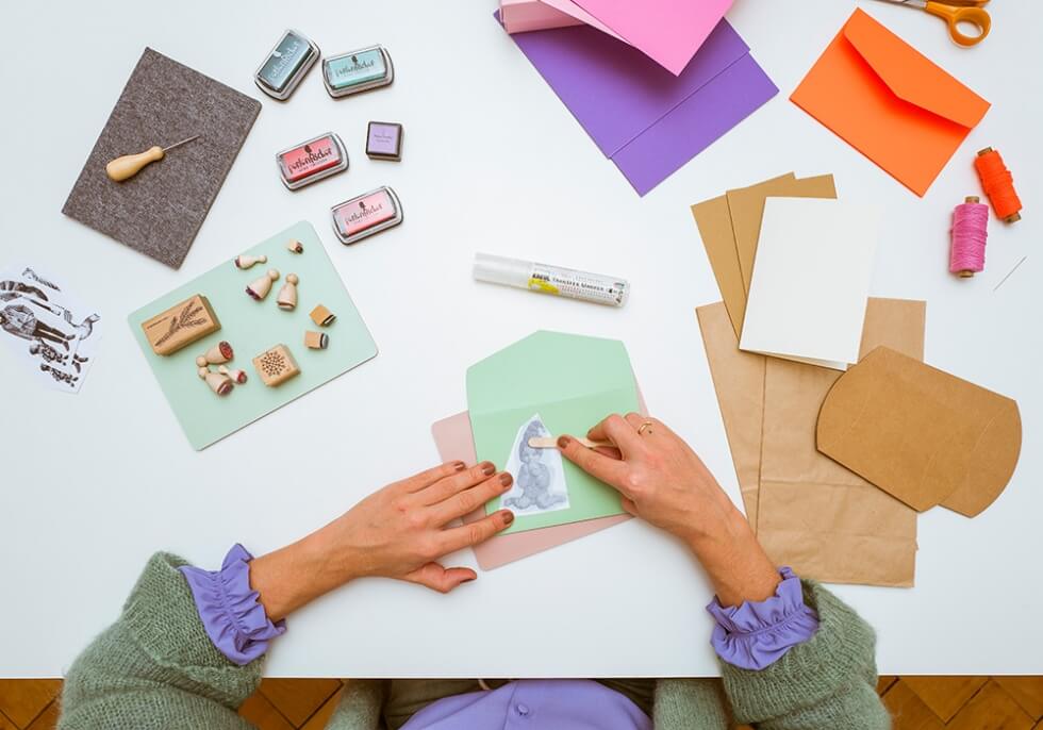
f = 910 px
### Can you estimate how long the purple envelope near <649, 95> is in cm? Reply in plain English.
From one end to the other, the purple envelope near <649, 95> is roughly 22.8 cm.

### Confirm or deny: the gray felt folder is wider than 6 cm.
Yep

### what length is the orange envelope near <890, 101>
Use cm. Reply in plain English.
Tip to tip, the orange envelope near <890, 101> measures about 15.8 cm.

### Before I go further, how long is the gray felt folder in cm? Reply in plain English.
Along its longest axis, the gray felt folder measures 17.7 cm.

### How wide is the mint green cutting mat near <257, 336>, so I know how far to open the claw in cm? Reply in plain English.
The physical width of the mint green cutting mat near <257, 336> comes out to 14.4 cm.

